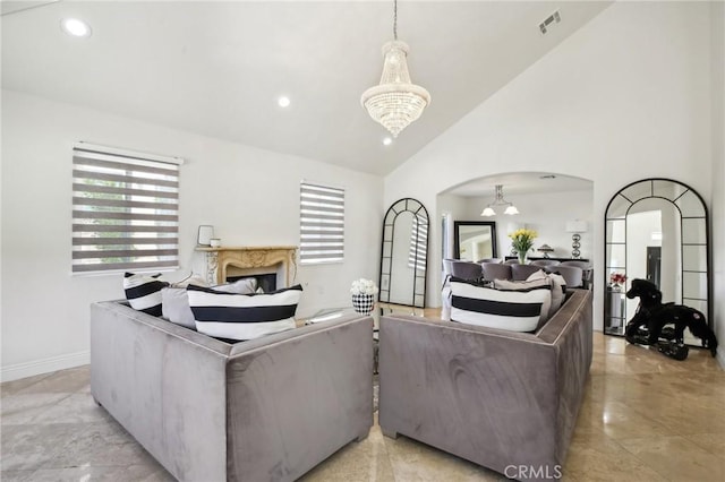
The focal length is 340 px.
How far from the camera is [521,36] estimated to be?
169 inches

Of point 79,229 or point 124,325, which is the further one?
point 79,229

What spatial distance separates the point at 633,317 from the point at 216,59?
533 cm

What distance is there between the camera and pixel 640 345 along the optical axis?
13.0 ft

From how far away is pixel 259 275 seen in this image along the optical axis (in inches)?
193

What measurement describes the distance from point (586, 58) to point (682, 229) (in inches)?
98.8

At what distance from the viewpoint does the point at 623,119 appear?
4449 mm

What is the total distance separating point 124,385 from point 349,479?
1.43 m

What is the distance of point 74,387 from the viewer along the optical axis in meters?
2.85

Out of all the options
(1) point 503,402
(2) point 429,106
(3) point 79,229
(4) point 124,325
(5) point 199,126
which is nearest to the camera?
(1) point 503,402

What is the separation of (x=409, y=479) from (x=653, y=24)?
5710 mm

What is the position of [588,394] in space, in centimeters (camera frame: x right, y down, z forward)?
(179, 122, 273)

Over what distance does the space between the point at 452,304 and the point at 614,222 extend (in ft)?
12.4

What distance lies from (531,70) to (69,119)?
5692 millimetres

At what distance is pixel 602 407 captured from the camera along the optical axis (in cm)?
250

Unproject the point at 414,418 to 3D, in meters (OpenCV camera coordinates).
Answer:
(0.30, 1.02, 1.97)

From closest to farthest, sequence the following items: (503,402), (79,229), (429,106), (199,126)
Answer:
(503,402)
(79,229)
(199,126)
(429,106)

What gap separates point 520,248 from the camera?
609cm

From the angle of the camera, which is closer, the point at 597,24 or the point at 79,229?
the point at 79,229

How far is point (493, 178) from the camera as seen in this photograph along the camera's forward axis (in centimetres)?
588

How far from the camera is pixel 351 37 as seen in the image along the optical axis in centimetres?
355

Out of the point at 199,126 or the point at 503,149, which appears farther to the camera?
the point at 503,149

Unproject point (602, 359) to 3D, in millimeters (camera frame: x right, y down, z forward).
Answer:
(2481, 1226, 3564)
